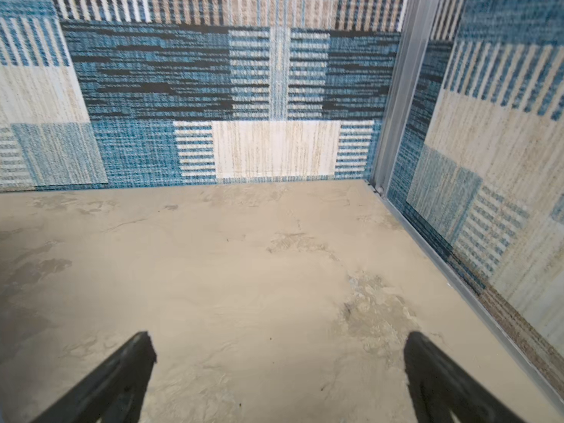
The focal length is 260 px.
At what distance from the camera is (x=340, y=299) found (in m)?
0.300

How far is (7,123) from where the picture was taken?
436 millimetres

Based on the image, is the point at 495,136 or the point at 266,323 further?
the point at 495,136

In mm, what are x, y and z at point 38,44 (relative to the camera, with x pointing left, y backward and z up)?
(380, -390, 245)

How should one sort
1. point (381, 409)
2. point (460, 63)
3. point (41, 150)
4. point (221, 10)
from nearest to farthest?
point (381, 409) → point (460, 63) → point (221, 10) → point (41, 150)

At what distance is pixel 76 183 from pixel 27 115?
0.127m

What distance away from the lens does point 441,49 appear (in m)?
0.398

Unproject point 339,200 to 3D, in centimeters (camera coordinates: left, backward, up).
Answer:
(-10.4, -47.4, 1.9)

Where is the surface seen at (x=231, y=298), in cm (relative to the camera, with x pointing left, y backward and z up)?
(5.7, -29.3, -9.1)

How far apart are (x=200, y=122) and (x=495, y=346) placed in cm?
51.3

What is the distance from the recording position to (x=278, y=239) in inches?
14.94

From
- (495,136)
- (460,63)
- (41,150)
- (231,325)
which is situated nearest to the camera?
(231,325)

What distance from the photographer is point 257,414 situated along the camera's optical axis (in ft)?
0.685

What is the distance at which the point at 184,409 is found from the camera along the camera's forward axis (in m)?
0.208

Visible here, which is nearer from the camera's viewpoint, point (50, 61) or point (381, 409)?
point (381, 409)

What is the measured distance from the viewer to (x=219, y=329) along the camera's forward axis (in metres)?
0.264

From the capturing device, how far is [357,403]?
218 millimetres

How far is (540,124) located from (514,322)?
21.6 cm

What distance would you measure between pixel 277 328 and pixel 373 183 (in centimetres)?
40.5

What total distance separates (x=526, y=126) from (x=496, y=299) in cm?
20.0

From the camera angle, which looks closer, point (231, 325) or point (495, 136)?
point (231, 325)

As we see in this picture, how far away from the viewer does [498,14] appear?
0.308 m

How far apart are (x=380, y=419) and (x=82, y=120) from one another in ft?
1.912
